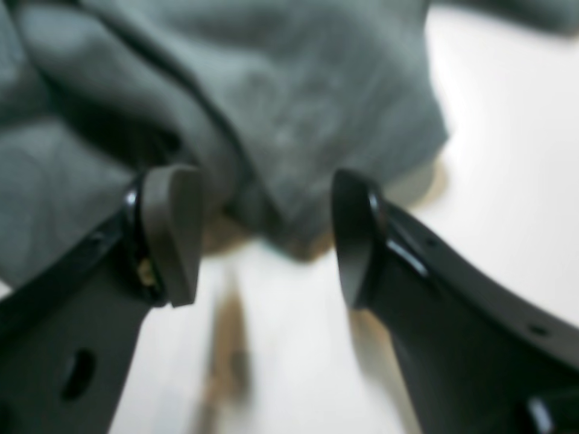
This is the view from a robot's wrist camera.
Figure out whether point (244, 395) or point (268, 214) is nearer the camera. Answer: The closer one is point (244, 395).
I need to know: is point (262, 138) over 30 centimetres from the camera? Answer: Nope.
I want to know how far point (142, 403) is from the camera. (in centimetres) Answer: Roughly 14.0 centimetres.
